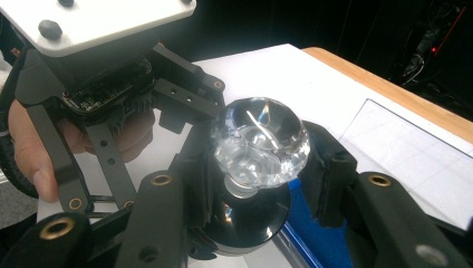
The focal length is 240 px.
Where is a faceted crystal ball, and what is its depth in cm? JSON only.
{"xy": [260, 136], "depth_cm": 7.9}
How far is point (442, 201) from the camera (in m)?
0.25
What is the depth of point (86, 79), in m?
0.11
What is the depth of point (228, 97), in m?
0.39
